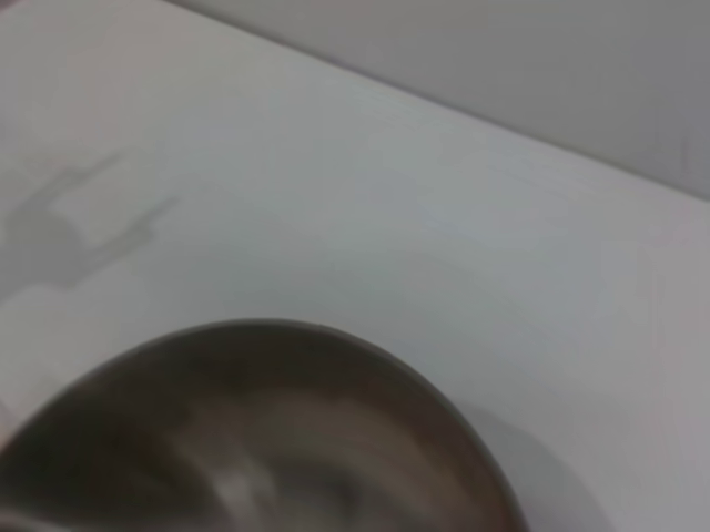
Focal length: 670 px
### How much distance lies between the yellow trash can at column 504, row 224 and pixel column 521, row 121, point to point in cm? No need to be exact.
no yellow trash can in this image

### If I drew a straight line from the table at column 332, row 165 to pixel column 1, row 340, how long would it be in cm? No need to be exact.
around 21 cm

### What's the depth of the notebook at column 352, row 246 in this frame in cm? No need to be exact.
not in this picture

### Check whether the distance from the camera to pixel column 668, row 382 is below 13 cm.
no

### Is pixel column 79, row 95 out past 80 cm from the camera?
no

